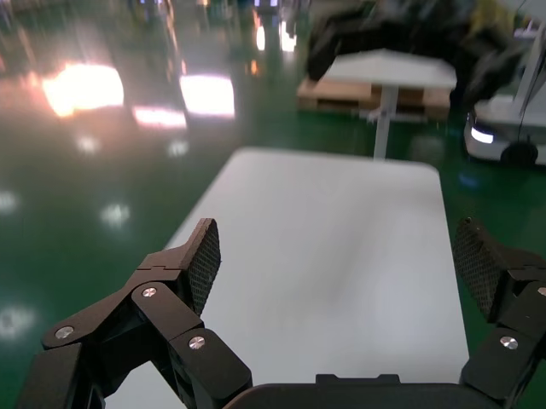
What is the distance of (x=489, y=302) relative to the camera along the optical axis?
0.121 metres

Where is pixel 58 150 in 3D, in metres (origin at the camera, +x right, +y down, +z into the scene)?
(-1.251, -0.317, 2.293)

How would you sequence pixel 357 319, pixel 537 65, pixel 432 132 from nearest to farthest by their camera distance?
pixel 357 319 < pixel 537 65 < pixel 432 132

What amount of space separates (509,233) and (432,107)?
4.148 ft

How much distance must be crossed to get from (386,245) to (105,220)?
4.944ft

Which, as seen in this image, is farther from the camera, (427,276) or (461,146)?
(461,146)

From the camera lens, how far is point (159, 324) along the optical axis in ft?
0.317

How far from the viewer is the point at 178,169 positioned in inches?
86.22

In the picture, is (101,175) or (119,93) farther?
(119,93)

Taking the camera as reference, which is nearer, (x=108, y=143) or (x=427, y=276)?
(x=427, y=276)

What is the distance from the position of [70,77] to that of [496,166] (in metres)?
3.171

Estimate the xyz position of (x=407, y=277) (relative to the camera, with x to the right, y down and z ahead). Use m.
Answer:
(0.259, 0.141, 0.691)

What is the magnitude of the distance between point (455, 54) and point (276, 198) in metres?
0.617

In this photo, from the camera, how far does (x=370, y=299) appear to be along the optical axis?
0.650 m

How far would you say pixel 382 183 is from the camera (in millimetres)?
923

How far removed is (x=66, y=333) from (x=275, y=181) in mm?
819

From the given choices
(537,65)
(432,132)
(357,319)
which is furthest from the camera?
(432,132)

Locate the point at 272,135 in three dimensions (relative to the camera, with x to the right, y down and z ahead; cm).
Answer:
(0.3, -46.2, 252.1)

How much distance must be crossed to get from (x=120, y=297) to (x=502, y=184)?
2.119m

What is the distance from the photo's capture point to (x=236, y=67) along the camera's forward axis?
11.240 ft

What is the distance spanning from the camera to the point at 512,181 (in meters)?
1.848

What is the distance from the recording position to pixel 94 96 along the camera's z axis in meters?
2.868

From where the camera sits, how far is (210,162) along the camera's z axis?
88.68 inches
